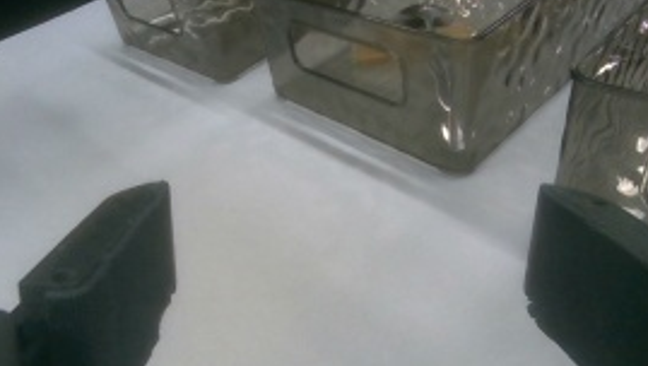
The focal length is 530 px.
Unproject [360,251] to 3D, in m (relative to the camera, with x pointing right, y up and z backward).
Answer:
(0.016, -0.031, -0.242)

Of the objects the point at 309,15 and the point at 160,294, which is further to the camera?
the point at 309,15

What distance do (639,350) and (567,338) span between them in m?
0.015

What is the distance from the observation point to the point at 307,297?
0.742 ft

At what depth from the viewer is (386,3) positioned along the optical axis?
40.0 centimetres

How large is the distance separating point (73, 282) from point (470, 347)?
168 millimetres

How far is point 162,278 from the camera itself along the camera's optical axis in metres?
0.086

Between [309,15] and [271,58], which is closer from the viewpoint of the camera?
[309,15]

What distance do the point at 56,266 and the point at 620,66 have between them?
0.785 ft

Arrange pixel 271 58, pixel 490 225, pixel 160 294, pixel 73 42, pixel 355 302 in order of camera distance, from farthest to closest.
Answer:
pixel 73 42, pixel 271 58, pixel 490 225, pixel 355 302, pixel 160 294

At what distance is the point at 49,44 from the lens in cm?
47.1

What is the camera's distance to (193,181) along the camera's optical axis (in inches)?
11.66

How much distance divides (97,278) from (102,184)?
0.261 metres

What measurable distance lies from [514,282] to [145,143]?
0.234m

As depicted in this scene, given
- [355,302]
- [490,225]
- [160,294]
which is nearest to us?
[160,294]

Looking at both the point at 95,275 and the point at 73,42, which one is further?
the point at 73,42

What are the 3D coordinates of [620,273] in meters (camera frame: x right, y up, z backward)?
(0.042, -0.013, -0.076)

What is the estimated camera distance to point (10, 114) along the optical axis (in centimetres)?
38.4

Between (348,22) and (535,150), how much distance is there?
11.8 centimetres

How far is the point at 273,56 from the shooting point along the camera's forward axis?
0.329m

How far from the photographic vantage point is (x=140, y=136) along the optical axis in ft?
1.114

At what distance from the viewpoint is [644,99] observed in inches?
6.86

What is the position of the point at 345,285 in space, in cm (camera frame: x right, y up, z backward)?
(0.9, -4.4, -22.8)
